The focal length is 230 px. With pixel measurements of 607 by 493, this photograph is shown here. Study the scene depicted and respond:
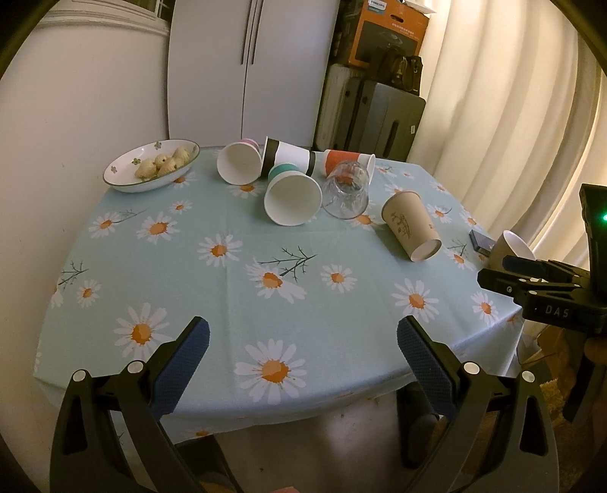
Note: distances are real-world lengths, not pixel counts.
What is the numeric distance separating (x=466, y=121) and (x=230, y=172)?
1082 millimetres

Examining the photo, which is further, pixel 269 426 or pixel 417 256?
pixel 269 426

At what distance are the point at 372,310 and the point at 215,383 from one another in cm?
17.2

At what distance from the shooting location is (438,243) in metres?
0.277

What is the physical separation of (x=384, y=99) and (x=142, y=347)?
1.240m

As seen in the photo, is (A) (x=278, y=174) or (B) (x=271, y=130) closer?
(A) (x=278, y=174)

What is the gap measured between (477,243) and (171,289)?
0.489 m

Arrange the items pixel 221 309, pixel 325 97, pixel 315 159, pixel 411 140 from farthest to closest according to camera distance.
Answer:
pixel 325 97, pixel 411 140, pixel 315 159, pixel 221 309

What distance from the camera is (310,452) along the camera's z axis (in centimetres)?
40.6

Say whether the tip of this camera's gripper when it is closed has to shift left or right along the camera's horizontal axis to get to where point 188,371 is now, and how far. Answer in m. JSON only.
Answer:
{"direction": "left", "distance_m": 0.048}

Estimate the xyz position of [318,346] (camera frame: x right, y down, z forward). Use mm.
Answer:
(12, 84, 202)

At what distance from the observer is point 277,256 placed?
272mm

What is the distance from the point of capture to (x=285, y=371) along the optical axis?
0.181 meters

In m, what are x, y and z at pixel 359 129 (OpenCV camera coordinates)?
(0.284, -0.640, 1.058)

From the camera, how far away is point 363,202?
34.8cm

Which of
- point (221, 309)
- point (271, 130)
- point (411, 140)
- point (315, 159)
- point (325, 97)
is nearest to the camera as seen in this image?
point (221, 309)

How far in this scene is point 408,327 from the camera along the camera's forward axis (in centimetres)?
9.5

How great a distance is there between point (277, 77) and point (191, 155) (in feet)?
3.850

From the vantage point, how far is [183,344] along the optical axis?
7.9 centimetres

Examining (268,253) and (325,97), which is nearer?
(268,253)

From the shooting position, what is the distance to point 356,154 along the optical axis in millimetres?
381

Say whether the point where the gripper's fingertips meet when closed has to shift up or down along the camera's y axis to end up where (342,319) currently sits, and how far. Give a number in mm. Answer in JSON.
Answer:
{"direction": "down", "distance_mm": 31}

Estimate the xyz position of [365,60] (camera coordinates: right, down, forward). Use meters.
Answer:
(0.332, -1.047, 0.911)

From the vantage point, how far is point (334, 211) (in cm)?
34.9

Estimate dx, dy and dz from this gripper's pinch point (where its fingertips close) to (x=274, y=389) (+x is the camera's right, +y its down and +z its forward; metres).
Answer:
(-0.024, 0.076, 0.037)

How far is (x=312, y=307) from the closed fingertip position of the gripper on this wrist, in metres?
0.103

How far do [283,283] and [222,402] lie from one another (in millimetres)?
137
